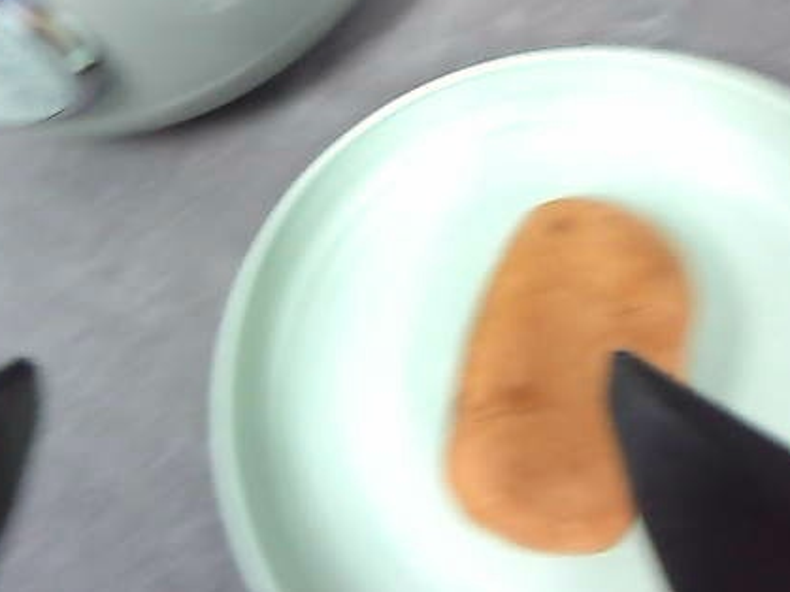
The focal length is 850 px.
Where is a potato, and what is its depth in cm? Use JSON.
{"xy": [589, 283], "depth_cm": 20.2}
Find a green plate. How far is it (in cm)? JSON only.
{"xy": [781, 204], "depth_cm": 24.3}
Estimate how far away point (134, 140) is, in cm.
34.1
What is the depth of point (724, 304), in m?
0.240
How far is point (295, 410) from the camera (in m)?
0.262
